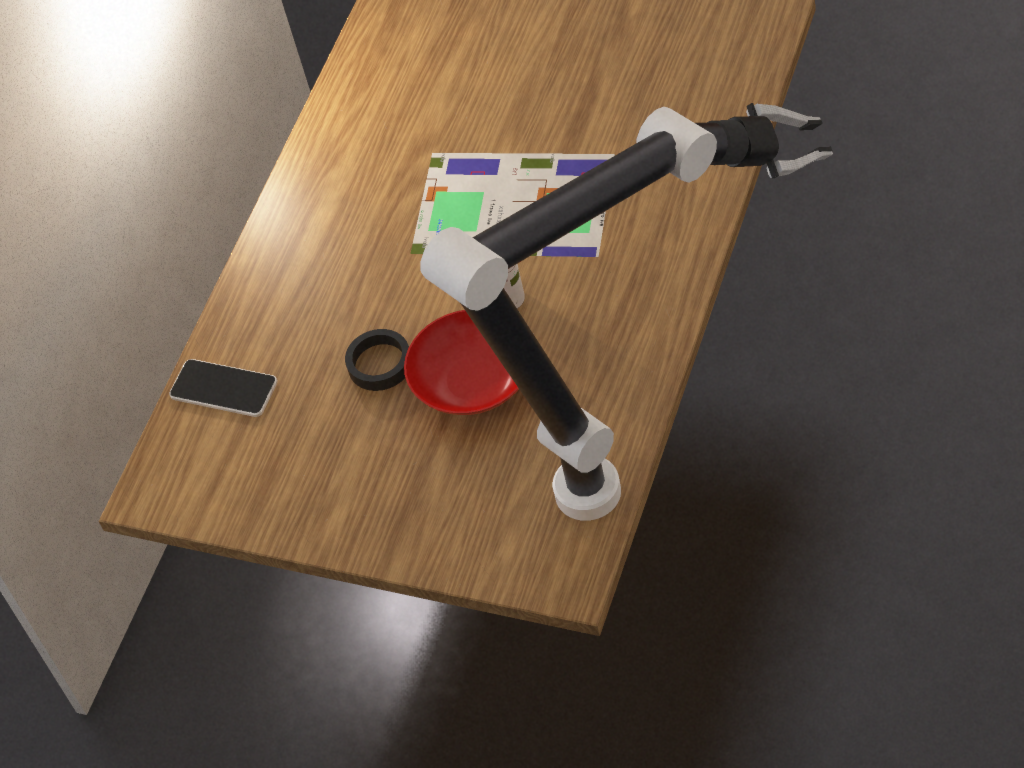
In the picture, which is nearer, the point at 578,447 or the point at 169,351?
the point at 578,447

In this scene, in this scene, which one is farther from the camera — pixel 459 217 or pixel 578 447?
pixel 459 217

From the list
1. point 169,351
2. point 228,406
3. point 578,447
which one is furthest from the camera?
point 169,351

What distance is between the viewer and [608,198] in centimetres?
289.6

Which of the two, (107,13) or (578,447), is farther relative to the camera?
(107,13)

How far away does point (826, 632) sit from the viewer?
387.4 cm

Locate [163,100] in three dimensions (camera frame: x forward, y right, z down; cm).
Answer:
(387.8, -58.5, -47.6)

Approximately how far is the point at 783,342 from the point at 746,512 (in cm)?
37.6

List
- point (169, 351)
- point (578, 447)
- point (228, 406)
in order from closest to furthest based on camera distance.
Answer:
point (578, 447) < point (228, 406) < point (169, 351)

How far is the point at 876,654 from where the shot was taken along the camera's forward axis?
383.5 centimetres

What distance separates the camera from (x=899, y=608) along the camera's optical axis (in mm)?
3880

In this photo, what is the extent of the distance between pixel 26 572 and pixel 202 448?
1.549ft

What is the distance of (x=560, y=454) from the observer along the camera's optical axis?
3.15m

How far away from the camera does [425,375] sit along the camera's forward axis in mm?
3428

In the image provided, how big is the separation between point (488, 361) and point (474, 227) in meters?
0.27

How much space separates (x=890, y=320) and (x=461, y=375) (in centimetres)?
111.9

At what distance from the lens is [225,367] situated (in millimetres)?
3505

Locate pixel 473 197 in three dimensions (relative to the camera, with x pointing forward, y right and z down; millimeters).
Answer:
(3645, -61, -294)

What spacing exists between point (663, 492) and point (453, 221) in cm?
74.1

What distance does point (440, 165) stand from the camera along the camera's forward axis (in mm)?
3696

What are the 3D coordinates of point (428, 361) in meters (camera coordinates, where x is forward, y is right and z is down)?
(3.441, -0.124, -0.034)

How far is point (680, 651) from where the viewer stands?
12.776 ft

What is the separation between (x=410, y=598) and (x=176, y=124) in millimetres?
913
